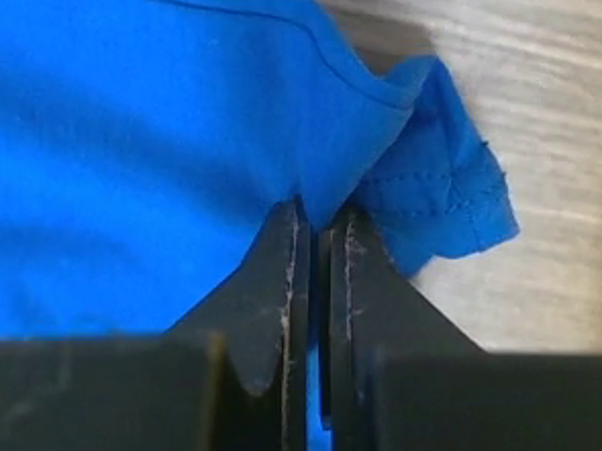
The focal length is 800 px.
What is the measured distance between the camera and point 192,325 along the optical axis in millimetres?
91

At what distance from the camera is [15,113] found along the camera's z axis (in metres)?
0.147

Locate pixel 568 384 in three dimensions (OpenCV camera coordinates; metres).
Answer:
(0.011, 0.007, 0.034)

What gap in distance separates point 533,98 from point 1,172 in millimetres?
102

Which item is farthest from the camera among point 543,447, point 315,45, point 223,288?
point 315,45

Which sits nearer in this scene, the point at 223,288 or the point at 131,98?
the point at 223,288

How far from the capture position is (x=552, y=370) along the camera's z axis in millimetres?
34

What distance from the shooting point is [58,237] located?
16.1cm

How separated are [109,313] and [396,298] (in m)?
0.088

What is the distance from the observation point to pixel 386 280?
0.105 meters

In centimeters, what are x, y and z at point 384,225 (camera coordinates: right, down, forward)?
(1.6, 0.0, 15.4)

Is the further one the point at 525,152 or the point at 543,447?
the point at 525,152

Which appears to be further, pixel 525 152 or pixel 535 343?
pixel 535 343

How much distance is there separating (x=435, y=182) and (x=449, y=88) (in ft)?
0.060

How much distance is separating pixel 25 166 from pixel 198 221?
34mm

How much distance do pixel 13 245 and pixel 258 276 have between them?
2.94 inches

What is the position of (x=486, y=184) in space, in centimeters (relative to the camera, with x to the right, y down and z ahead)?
(3.6, -0.8, 15.2)

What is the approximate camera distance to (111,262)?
163 mm

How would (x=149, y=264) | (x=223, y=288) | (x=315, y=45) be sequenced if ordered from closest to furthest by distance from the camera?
1. (x=223, y=288)
2. (x=315, y=45)
3. (x=149, y=264)

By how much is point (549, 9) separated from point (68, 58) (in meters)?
0.088

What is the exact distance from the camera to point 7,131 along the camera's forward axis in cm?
14.8

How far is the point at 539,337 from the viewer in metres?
0.179

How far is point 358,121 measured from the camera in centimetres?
13.7
